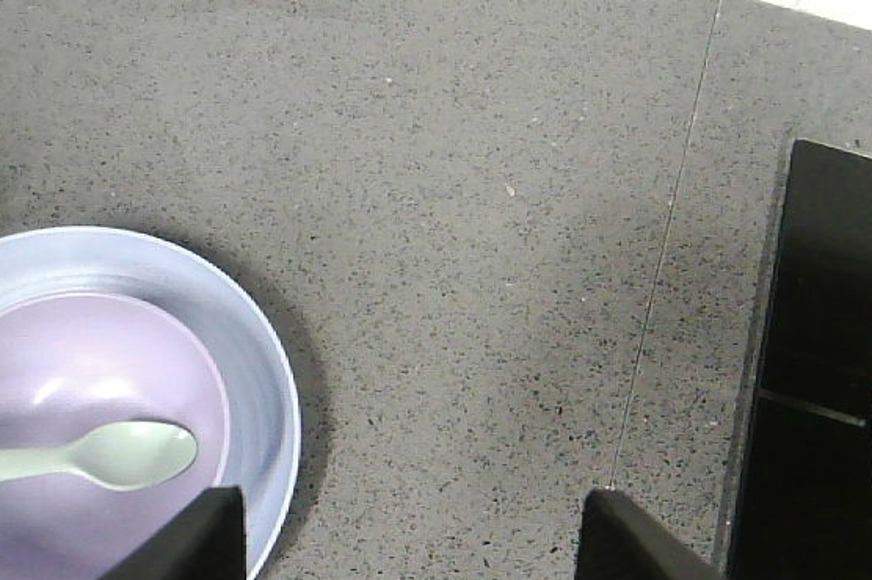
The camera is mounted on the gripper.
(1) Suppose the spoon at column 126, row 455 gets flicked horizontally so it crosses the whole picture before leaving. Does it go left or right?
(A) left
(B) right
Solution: (B) right
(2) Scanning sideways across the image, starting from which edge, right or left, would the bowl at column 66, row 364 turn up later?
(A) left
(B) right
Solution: (B) right
